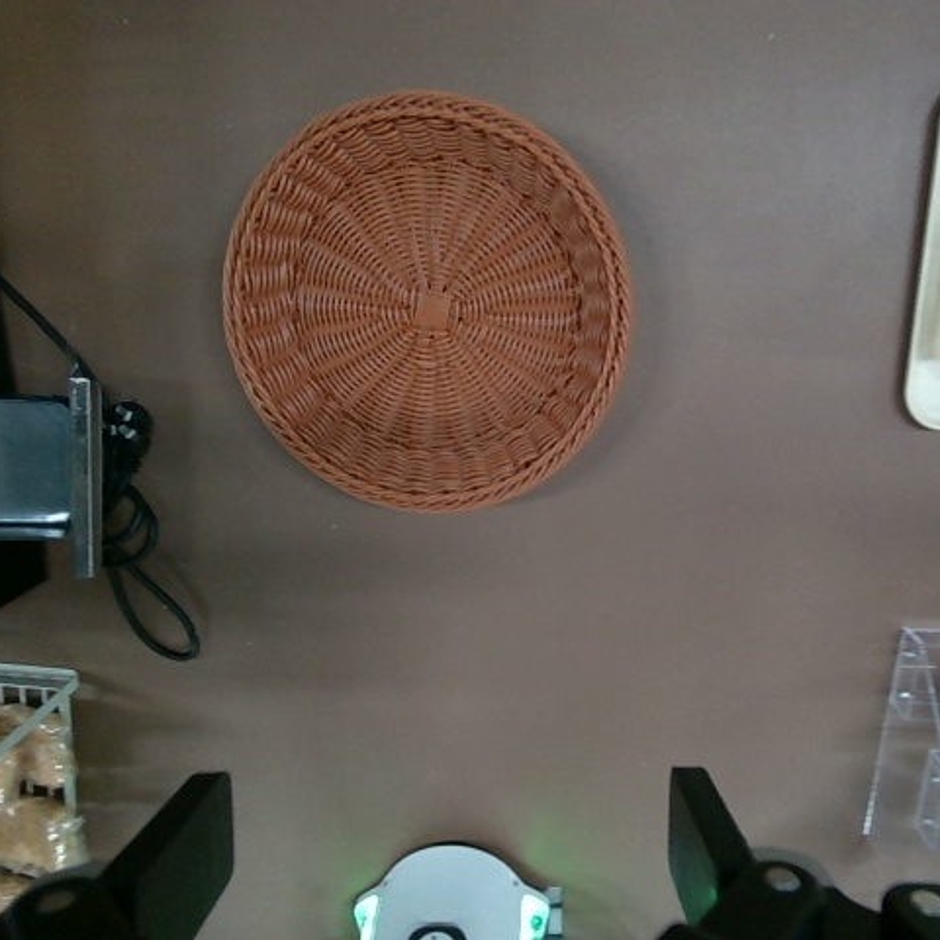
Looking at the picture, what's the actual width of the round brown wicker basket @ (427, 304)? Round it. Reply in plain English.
Roughly 29 cm.
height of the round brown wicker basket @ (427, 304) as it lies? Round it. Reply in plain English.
I'd say 6 cm.
